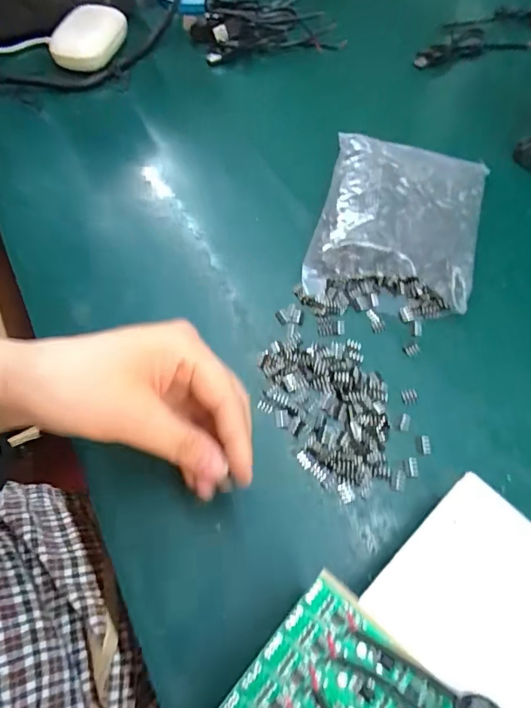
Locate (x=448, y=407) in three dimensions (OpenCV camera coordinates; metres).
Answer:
(0.114, 0.034, 0.277)

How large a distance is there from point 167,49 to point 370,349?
1.268ft

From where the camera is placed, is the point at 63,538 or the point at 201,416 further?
the point at 63,538

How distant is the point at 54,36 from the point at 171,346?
41.2cm

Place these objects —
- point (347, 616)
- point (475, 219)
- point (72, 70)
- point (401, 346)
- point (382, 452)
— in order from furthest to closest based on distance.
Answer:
1. point (72, 70)
2. point (475, 219)
3. point (401, 346)
4. point (382, 452)
5. point (347, 616)

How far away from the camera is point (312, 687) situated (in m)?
0.18

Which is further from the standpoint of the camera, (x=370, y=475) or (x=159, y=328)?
(x=370, y=475)

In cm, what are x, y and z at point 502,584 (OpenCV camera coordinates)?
(10.7, 10.4, 20.0)

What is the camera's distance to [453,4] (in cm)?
68.5

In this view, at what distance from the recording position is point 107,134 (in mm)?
412

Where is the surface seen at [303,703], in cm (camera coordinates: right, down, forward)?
(1.5, 13.9, 17.6)

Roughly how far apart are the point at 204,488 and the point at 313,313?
0.478 ft

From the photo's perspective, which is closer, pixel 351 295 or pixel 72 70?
pixel 351 295

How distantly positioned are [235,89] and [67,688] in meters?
0.54

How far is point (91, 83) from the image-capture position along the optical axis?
1.398 ft

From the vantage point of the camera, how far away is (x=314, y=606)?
19.3 cm

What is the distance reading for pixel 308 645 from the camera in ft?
0.61

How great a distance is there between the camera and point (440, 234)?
12.48 inches

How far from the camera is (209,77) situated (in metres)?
0.47

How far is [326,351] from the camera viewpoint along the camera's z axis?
0.956ft

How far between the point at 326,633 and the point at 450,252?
0.833 ft

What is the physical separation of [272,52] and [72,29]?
0.20m

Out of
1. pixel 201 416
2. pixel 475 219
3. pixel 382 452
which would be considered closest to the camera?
pixel 201 416
